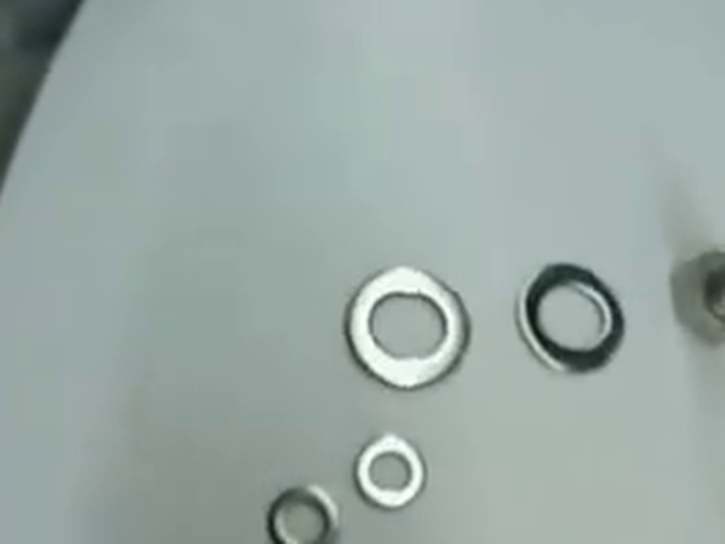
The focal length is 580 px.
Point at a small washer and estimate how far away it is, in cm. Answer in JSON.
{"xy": [388, 446], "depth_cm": 15.6}
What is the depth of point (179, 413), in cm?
15.9
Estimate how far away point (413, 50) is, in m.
0.209
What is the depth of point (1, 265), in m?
0.175
